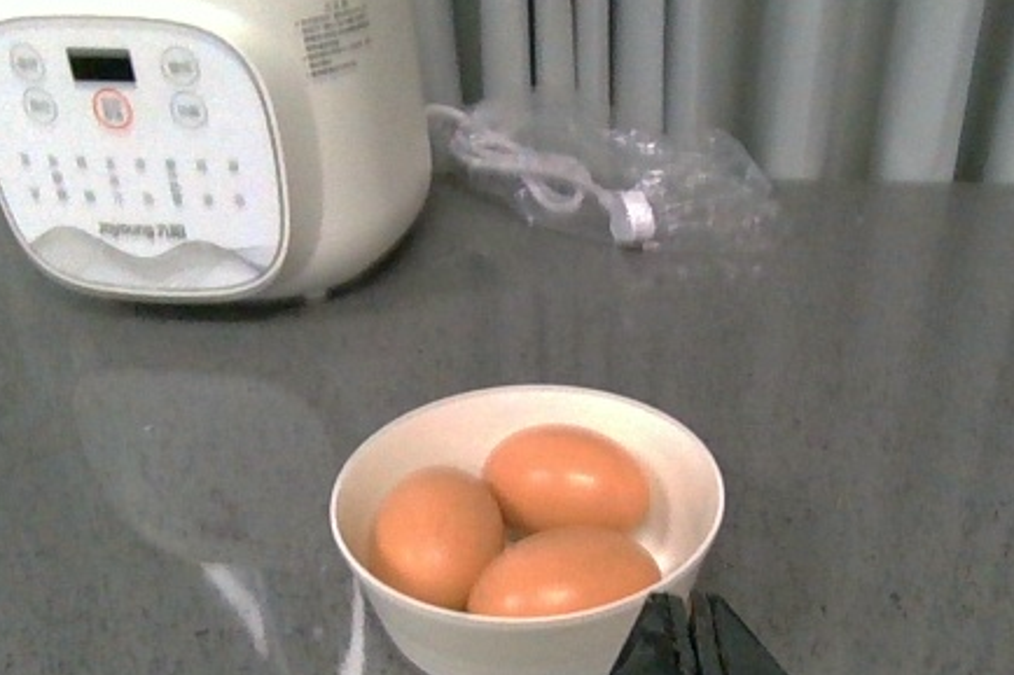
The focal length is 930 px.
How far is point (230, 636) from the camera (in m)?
0.295
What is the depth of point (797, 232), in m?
0.603
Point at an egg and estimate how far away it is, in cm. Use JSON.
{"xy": [575, 568], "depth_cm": 25.8}
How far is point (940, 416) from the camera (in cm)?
40.6
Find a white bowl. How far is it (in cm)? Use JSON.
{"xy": [503, 657], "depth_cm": 24.7}
